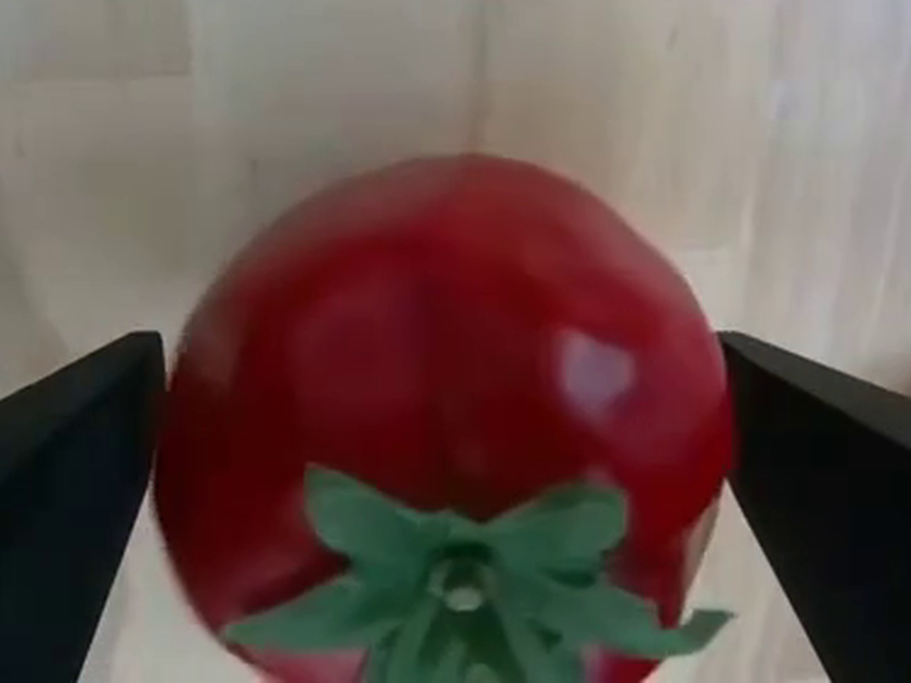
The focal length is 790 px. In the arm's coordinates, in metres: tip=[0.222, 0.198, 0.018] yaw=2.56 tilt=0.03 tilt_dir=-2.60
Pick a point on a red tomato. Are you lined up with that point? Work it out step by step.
Red tomato: pixel (448, 343)
Going straight down, the gripper lands at: (452, 373)
Offset right in the image ≈ -0.004 m
Offset up in the image ≈ 0.019 m
Image right, in the arm's axes = (cos(yaw), sin(yaw)) = (cos(2.56), sin(2.56)) = (-0.836, 0.549)
Image up, in the arm's axes = (-sin(yaw), cos(yaw)) = (-0.549, -0.836)
Move = offset right · image right + offset up · image up = -0.004 · (-0.836, 0.549) + 0.019 · (-0.549, -0.836) = (-0.007, -0.018) m
Goal = tip + move = (0.222, 0.198) + (-0.007, -0.018) = (0.215, 0.180) m
Distance to move = √((-0.007)² + (-0.018)²) = 0.019 m
Lined up (within 0.02 m)? 0.019 < 0.02, so yes
